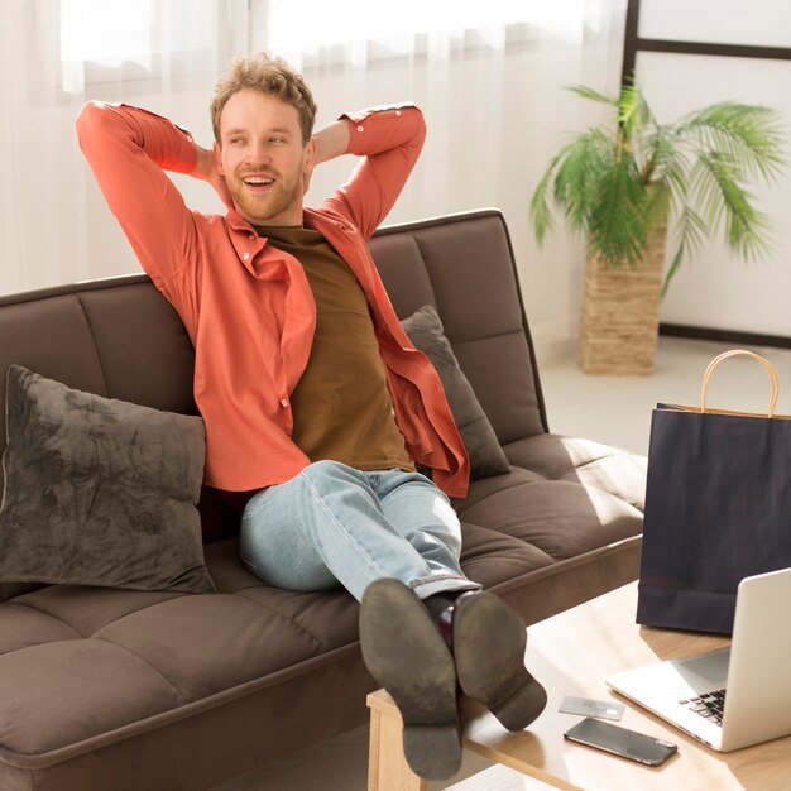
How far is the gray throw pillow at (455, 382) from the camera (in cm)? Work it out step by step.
Edges: (418, 309), (492, 476)
Actual size across the line of sight ≈ 34.5 cm
Apparent size = √((492 − 418)² + (476 − 309)²) = 183 px
Focal length ≈ 2270 px
Distance from the camera = focal length × actual size ÷ apparent size = 2270 × 34.5 ÷ 183 = 428.0 cm
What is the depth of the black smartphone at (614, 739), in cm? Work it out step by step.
Edges: (571, 727), (670, 759)
Actual size across the line of sight ≈ 13.9 cm
Apparent size = √((670 − 571)² + (759 − 727)²) = 104 px
Distance from the camera = focal length × actual size ÷ apparent size = 2270 × 13.9 ÷ 104 = 303.4 cm
